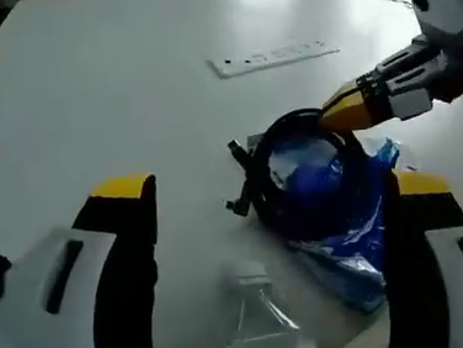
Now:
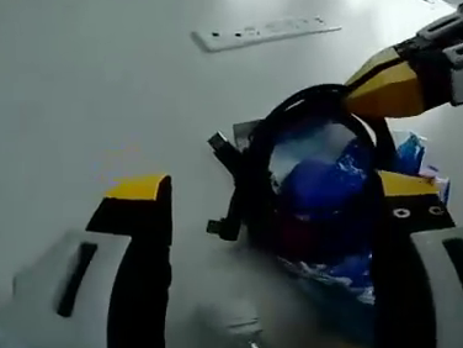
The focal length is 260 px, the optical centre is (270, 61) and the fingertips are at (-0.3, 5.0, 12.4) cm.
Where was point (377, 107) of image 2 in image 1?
[345, 124]
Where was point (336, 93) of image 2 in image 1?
[315, 115]
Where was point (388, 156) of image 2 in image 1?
[364, 155]
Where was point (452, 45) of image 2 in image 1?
[396, 76]
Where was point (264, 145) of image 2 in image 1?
[265, 152]
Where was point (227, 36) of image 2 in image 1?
[237, 63]
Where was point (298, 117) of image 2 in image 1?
[289, 133]
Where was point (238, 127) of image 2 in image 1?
[251, 138]
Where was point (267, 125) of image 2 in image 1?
[266, 138]
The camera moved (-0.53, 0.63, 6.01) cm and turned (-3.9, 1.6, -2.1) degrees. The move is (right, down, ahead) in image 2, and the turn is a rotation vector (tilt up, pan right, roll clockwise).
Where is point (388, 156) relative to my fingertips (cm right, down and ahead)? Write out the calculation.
Match in image 1: (364, 155)
Lens distortion: too large to triangulate
Estimated depth ≈ 15.7 cm
Right of the camera ≈ 8.1 cm
Down from the camera ≈ 6.5 cm
Offset = (right, down, depth) - fingertips = (8.1, 6.5, 15.7) - (-0.3, 5.0, 12.4) = (8.4, 1.5, 3.3) cm
Between the fingers? no
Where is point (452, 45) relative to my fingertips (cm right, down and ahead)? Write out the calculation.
Match in image 1: (396, 76)
Lens distortion: too large to triangulate
Estimated depth ≈ 13.6 cm
Right of the camera ≈ 11.6 cm
Down from the camera ≈ -1.0 cm
Offset = (right, down, depth) - fingertips = (11.6, -1.0, 13.6) - (-0.3, 5.0, 12.4) = (11.9, -6.0, 1.2) cm
Between the fingers? no
